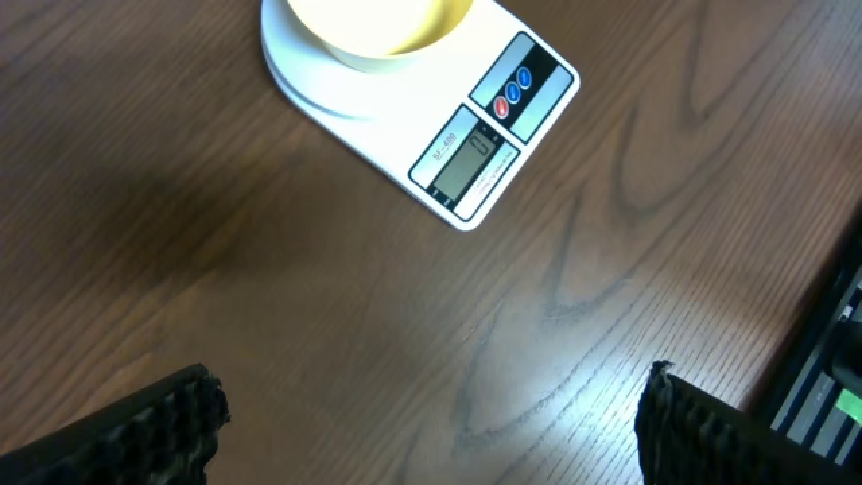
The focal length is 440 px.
<question>Figure out if the end effector must move up or down in its own image frame to point at the scale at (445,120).</question>
<answer>up</answer>
<question>Must the jaws be moved left so they line up with the pale-yellow bowl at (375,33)? Write 1 for yes and 0 for no.</question>
<answer>1</answer>
<question>Determine the axial distance between the fingertips and the scale. In inches, please. Number only.</question>
<answer>9.6</answer>
<question>Give the lateral move that would center the gripper on the scale. In inches, please. Number only. Positive means right.</question>
<answer>0.3</answer>
<question>How far does the hand need to go straight ahead to be even with the pale-yellow bowl in inches? Number only.</question>
<answer>9.9</answer>
